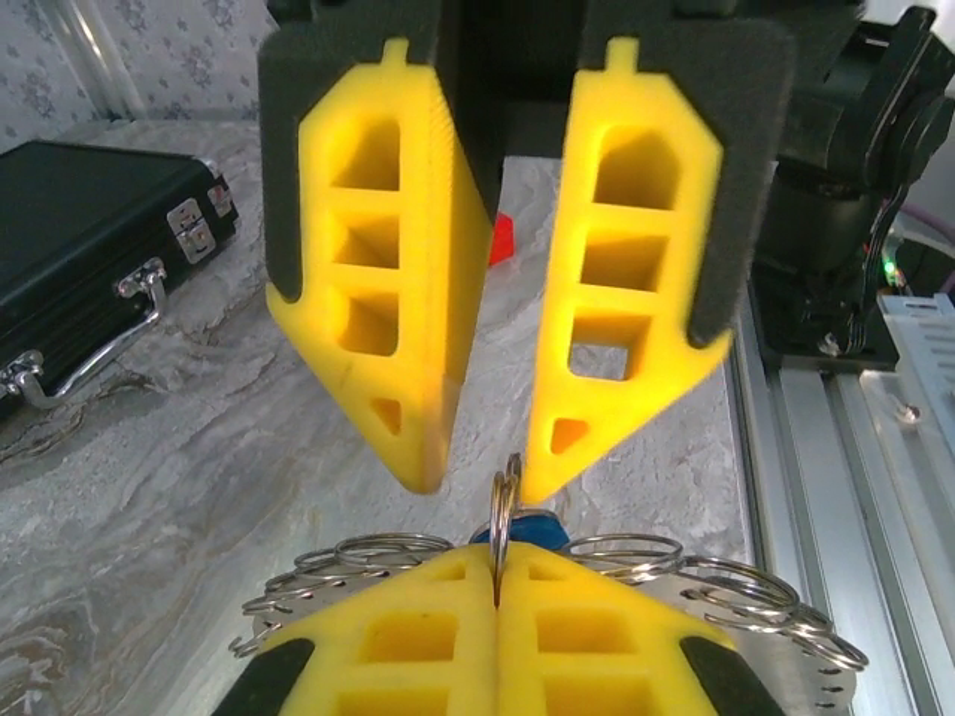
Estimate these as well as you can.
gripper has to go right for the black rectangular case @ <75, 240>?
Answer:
No
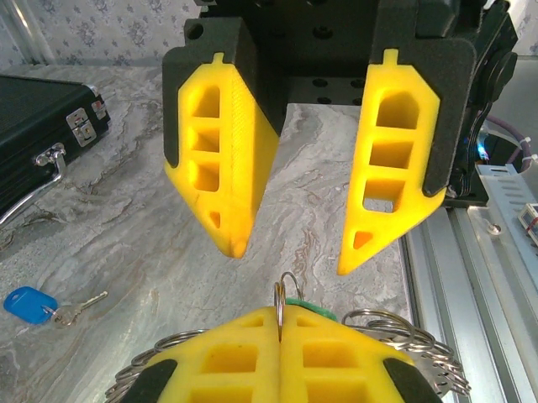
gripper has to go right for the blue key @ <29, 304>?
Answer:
No
